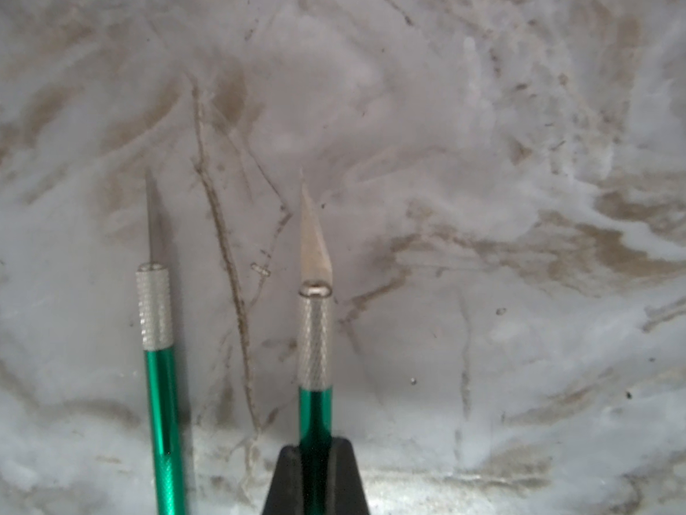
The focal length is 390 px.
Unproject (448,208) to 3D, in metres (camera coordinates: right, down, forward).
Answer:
(0.027, -0.012, 0.106)

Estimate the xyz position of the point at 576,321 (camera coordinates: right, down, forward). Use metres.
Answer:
(0.061, 0.016, 0.112)

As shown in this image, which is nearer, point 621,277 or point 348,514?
point 348,514

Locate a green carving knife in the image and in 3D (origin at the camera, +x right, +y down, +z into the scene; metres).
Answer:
(315, 406), at (-0.008, 0.036, 0.104)

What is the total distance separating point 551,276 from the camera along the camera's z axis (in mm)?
110

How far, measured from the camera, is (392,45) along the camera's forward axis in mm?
100

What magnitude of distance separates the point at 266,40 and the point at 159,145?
0.038 meters

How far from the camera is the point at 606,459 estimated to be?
117mm

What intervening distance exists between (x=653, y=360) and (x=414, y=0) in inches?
4.25

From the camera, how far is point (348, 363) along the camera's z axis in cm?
11.0

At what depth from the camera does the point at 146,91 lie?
0.098 meters

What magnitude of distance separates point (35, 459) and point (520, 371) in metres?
0.142

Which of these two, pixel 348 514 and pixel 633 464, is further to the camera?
pixel 633 464

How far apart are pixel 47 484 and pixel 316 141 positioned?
0.403 ft

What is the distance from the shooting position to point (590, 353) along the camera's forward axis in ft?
0.370

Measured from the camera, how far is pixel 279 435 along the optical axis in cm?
11.1

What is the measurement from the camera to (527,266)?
0.109 metres
